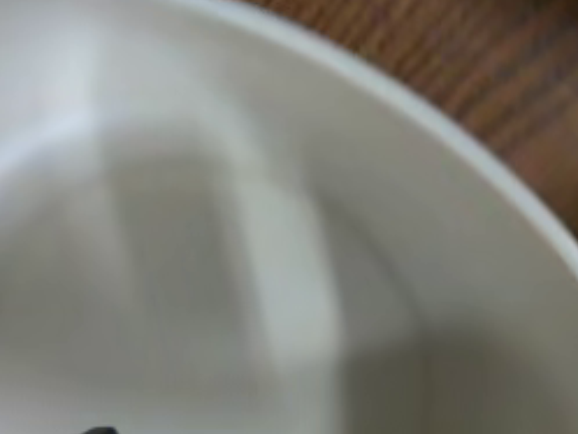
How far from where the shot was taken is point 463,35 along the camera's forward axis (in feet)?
0.443

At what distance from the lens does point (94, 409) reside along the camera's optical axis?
0.175 m

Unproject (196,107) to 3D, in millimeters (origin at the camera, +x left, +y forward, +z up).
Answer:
(16, 145, 20)

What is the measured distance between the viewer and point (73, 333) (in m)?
0.170

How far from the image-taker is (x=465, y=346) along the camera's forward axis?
0.146 meters

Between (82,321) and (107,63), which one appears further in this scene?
(82,321)

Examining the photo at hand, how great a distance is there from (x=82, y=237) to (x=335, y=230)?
5.2 cm

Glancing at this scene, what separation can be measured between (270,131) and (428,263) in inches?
1.53

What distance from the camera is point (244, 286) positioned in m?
0.158

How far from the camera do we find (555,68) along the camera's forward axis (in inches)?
5.23

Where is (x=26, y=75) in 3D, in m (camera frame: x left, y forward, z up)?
(0.046, 0.145, 0.025)

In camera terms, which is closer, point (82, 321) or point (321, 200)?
point (321, 200)

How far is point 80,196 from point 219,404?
0.053 metres

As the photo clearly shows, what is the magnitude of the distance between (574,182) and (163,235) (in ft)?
0.270

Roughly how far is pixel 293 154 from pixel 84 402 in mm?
75

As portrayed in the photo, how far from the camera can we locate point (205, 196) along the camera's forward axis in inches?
6.03

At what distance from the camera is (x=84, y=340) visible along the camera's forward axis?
0.559ft

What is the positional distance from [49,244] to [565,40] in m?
0.110

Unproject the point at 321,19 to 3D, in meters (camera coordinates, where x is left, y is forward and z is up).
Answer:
(-0.006, 0.140, 0.037)

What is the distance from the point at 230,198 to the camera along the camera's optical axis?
0.499 ft
